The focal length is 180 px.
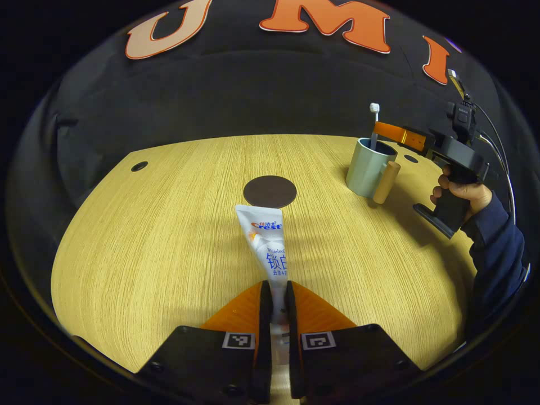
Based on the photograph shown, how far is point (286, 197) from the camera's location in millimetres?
333

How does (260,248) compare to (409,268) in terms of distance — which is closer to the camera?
(260,248)

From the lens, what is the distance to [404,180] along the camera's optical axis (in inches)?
15.57

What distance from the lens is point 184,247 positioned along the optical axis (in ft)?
0.810

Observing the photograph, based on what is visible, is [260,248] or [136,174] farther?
[136,174]

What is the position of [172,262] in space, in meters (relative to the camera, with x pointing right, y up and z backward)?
(-0.145, -0.099, -0.224)

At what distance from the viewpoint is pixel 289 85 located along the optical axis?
1.471 ft

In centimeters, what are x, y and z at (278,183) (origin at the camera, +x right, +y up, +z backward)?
(1.7, 4.6, -37.0)

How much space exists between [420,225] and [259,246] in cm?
34.0

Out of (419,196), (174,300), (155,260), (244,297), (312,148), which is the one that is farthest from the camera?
(312,148)

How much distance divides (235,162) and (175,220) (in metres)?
0.232

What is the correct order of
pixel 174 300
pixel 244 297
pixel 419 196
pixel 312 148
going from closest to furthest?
pixel 244 297, pixel 174 300, pixel 419 196, pixel 312 148

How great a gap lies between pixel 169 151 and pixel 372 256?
0.644m

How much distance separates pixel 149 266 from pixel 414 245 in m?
0.441

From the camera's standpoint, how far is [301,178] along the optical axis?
38.6 centimetres

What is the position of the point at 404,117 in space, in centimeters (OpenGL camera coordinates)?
(53.4, 39.1, -49.1)

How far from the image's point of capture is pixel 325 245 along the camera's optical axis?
250 mm

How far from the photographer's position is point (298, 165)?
0.432m

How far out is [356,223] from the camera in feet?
0.919

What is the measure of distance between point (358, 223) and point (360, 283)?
122 millimetres

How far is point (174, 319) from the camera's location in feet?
0.516

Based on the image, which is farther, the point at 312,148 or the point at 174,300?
the point at 312,148

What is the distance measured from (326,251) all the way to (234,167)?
30.4 cm
